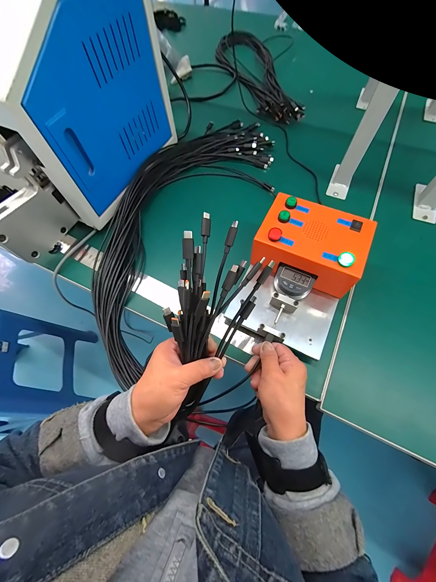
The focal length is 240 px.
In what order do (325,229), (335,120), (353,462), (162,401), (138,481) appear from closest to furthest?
(138,481)
(162,401)
(325,229)
(335,120)
(353,462)

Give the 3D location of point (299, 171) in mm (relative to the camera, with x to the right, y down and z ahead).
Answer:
(184, -269, 533)

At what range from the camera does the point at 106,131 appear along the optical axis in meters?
0.395

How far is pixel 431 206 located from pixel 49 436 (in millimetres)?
700

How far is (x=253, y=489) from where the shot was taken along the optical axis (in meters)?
0.246

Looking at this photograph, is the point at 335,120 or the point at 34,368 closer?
the point at 335,120

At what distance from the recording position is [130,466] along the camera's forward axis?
0.649 feet

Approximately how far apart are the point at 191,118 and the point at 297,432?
0.701 m

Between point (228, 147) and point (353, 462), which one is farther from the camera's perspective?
point (353, 462)

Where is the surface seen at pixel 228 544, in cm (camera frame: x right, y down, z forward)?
(0.8, 18.9, 17.6)

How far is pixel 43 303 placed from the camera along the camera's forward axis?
152.9 cm

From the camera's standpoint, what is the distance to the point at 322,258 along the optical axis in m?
0.323

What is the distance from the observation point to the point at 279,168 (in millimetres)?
537

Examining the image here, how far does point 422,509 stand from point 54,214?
1.397 m

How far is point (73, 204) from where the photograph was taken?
419mm

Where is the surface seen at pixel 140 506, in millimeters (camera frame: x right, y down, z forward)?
(-58, 162, 177)

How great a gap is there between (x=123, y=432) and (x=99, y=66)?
0.486m

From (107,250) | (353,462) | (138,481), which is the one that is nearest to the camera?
(138,481)

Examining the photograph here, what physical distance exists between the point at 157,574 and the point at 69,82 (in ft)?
1.723

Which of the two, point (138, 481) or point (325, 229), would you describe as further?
point (325, 229)

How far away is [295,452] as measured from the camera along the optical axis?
0.247 m

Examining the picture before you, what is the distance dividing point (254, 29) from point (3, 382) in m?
1.436

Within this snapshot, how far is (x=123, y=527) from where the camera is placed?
161mm
